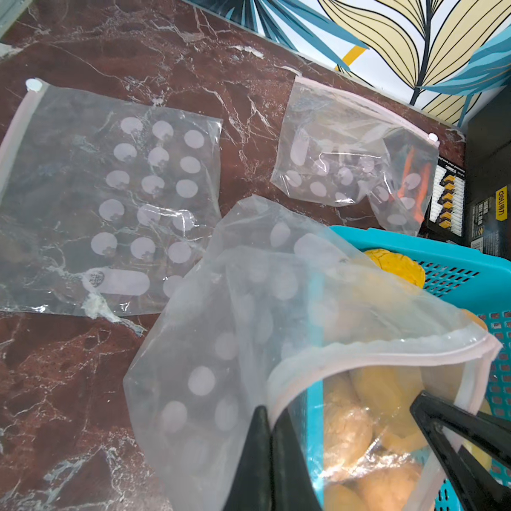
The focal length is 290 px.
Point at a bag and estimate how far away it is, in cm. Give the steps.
Position in the image: (96, 219)
Opposite edges: (71, 314), (116, 99)
Apparent span = √((116 − 71)² + (314 − 99)²) = 220 px
Actual span ≈ 25.6 cm
Depth = focal length × actual span ÷ apparent span = 290 × 25.6 ÷ 220 = 33.7 cm
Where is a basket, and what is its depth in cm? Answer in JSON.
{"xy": [476, 281], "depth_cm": 33.5}
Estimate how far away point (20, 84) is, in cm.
34.2
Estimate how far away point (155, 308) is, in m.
0.306
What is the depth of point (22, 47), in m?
0.357
